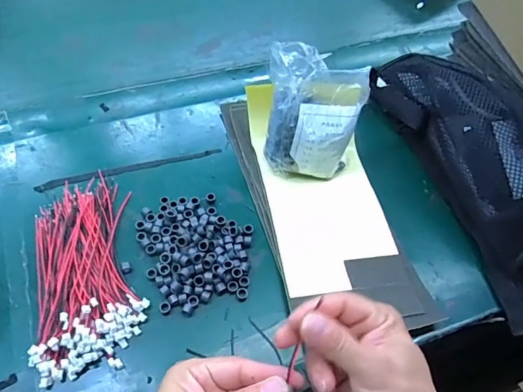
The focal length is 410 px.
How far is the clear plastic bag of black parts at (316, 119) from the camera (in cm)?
43.4
